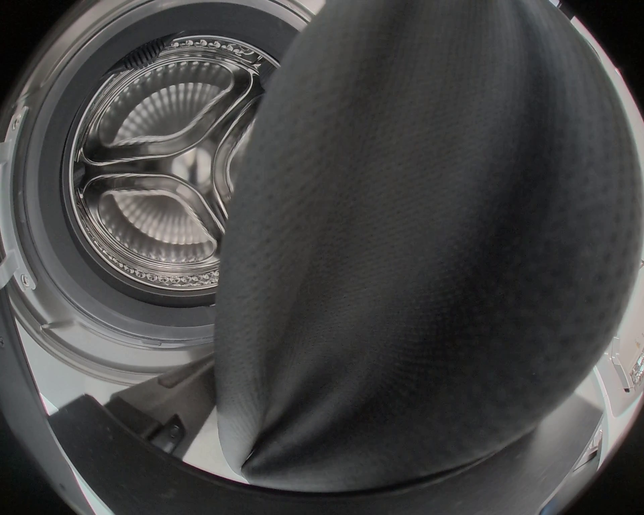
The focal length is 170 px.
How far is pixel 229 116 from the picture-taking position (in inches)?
11.07

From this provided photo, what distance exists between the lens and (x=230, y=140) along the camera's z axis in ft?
1.006

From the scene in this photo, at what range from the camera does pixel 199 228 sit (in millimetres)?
357

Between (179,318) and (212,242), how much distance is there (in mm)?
296

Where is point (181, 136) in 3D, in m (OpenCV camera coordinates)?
(-0.265, -0.229, 0.233)

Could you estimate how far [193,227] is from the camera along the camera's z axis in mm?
347

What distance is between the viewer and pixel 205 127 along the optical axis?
25.6cm

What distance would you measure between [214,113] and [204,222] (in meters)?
0.242

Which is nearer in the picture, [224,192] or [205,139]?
[205,139]

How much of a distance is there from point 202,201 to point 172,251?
0.142 metres

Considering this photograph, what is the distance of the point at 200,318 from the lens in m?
0.166

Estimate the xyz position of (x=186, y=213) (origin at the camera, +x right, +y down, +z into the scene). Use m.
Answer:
(-0.297, -0.097, 0.322)

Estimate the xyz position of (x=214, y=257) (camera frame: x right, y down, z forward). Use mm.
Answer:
(-280, 1, 417)

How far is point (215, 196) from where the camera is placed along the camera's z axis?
341 millimetres

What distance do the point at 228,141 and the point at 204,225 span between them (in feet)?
0.651

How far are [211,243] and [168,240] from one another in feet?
0.346

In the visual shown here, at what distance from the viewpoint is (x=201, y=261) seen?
0.394 m

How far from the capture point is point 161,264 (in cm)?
31.8

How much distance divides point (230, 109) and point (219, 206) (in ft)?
0.724
